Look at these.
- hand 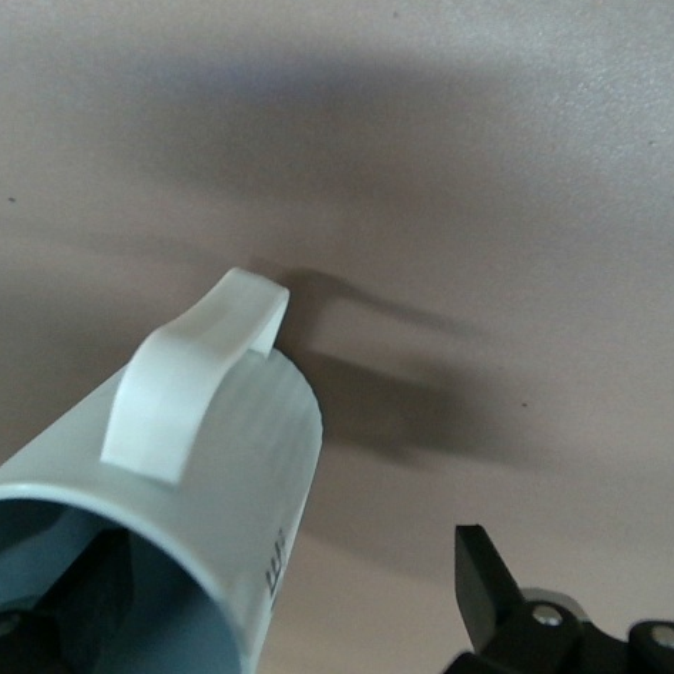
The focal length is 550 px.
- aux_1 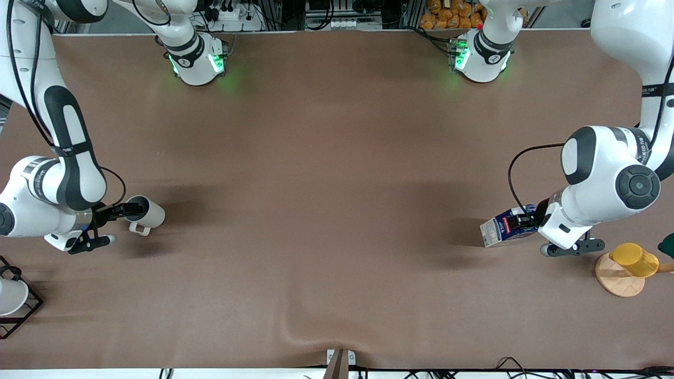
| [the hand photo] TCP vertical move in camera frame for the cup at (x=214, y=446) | up |
